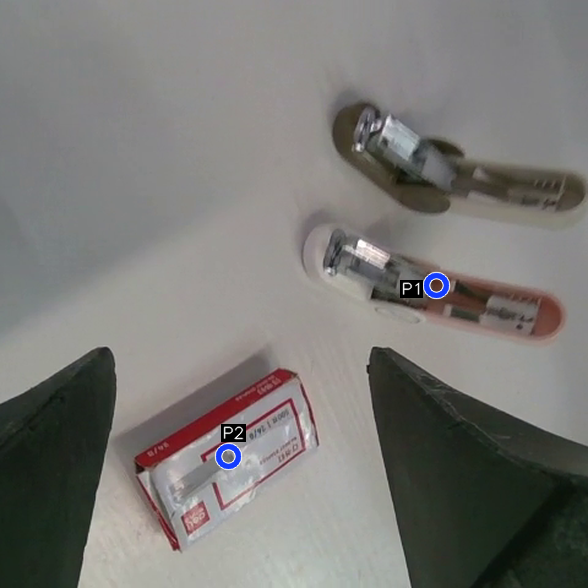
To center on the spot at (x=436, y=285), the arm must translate right.
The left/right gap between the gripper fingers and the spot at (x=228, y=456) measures 0.6 cm left.
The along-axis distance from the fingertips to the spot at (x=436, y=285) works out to 7.2 cm.
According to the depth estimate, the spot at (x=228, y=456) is 19.6 cm from the camera.
